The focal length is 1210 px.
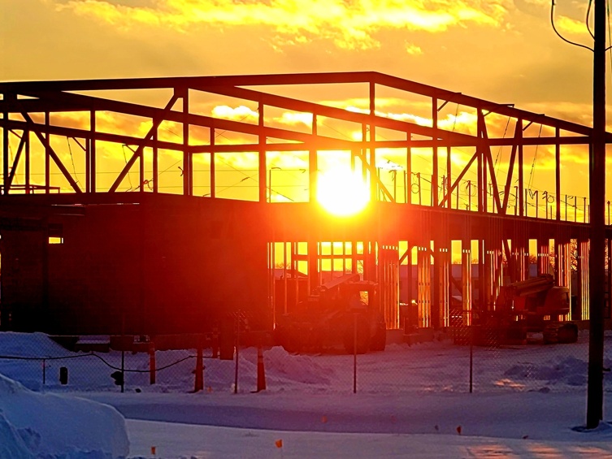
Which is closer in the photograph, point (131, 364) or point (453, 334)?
point (131, 364)

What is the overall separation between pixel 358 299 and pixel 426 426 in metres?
20.4

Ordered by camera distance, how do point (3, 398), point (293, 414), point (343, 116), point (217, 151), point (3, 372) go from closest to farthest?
point (3, 398) < point (293, 414) < point (3, 372) < point (343, 116) < point (217, 151)

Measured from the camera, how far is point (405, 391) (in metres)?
27.0

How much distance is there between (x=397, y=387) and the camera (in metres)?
28.5

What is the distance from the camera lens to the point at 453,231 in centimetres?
5806

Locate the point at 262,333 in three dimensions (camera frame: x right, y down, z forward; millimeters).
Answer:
(-1516, 3594, 41838)

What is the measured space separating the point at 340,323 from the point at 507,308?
1042 centimetres

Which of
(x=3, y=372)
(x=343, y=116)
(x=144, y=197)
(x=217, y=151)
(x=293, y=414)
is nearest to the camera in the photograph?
(x=293, y=414)

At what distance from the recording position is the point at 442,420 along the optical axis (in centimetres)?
2168

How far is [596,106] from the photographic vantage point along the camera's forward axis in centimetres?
2049

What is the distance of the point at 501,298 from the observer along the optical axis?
48.5 m

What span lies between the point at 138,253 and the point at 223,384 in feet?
62.7

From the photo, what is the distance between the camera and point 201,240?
47.3 meters

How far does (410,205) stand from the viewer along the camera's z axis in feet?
161

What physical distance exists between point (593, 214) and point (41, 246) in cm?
3198

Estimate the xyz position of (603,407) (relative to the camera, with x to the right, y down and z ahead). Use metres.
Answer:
(5.55, 3.32, 22.63)

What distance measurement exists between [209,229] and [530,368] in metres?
17.9

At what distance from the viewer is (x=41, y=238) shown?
48617mm

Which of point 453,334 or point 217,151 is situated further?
point 217,151

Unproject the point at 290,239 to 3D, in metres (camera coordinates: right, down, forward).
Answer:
(-0.66, 0.42, 52.09)

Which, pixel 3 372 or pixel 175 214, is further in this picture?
pixel 175 214

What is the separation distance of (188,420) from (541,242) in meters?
46.4
